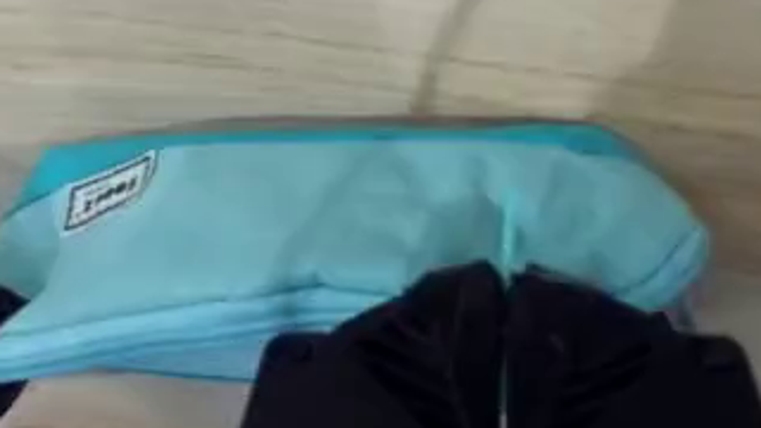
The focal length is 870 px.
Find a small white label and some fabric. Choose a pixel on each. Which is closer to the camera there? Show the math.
Small white label: at (98, 196), depth ≈ 26.9 cm
Fabric: at (184, 246), depth ≈ 23.8 cm
Compare the depths: 23.8 < 26.9
Closer to the camera: fabric
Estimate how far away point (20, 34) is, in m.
0.32
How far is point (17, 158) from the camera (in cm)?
32.5
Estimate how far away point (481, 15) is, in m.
0.29
